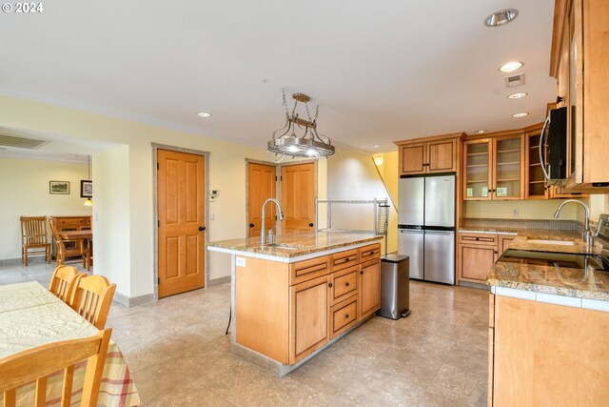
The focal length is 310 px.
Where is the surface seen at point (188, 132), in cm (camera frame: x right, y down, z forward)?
(-165, -101, 441)

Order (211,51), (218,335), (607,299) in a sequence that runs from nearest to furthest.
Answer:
(607,299), (211,51), (218,335)

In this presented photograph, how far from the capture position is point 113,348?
1188mm

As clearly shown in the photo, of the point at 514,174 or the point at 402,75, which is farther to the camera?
the point at 514,174

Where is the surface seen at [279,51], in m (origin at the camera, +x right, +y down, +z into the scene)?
(-0.18, -1.09, 2.22)

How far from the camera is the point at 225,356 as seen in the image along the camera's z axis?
2568 mm

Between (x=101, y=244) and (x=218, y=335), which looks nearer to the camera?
(x=218, y=335)

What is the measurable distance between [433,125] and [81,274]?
418 centimetres

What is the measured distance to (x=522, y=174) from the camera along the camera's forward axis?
450cm

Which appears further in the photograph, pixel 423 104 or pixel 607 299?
pixel 423 104

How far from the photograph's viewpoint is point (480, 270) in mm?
4559

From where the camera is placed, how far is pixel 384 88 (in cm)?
289

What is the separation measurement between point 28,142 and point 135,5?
3.05m

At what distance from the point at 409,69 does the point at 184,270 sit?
3.80 meters

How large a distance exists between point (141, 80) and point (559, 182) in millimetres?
3205

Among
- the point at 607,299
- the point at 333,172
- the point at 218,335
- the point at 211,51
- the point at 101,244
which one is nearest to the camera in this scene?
the point at 607,299

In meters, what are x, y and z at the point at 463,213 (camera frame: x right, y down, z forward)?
(2.69, 0.16, 5.21)

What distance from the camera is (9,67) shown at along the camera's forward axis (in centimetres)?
245

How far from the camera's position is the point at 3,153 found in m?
6.09

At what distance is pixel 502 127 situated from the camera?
4375mm

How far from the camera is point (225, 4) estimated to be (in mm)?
1704

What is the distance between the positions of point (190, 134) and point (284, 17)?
9.94 ft

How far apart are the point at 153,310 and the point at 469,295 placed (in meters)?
4.12
